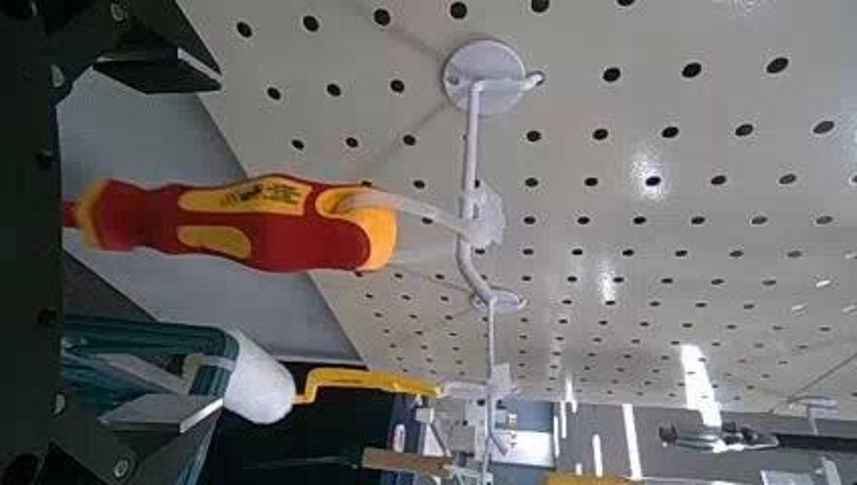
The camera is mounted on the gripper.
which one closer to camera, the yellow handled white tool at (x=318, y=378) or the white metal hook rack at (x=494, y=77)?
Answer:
the white metal hook rack
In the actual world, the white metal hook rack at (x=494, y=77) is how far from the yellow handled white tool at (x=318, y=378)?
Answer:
~229 millimeters
